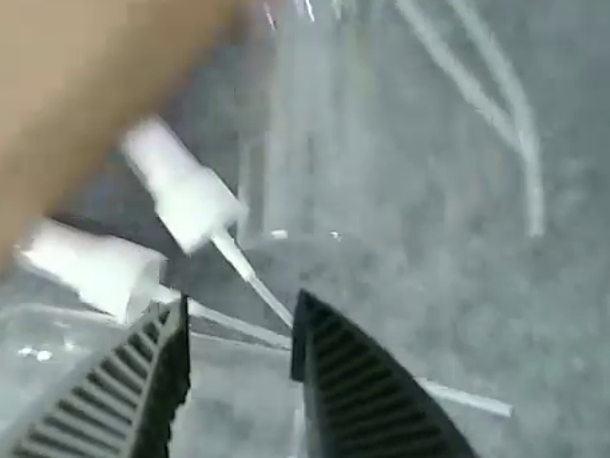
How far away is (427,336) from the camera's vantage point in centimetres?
19.2

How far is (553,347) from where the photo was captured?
0.625 feet

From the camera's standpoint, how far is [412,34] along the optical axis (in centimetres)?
20.5

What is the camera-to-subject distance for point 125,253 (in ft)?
0.586

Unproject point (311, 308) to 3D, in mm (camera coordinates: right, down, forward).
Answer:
(1, 16, 124)

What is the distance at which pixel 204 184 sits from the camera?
0.187 meters

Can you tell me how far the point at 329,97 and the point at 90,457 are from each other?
147mm

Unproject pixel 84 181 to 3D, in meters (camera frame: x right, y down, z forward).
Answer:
(-0.074, -0.016, 0.199)

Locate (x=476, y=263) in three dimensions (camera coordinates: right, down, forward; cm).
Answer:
(5.4, 1.1, 19.5)

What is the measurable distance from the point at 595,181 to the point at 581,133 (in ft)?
0.052

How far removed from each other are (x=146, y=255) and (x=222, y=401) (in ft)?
0.170

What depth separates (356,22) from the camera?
0.679 feet

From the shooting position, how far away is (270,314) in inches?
7.59

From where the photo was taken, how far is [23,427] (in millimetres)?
87

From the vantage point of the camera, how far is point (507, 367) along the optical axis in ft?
0.623

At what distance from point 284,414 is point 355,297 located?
0.140 ft

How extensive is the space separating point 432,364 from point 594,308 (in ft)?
0.168

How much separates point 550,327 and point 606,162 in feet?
0.178
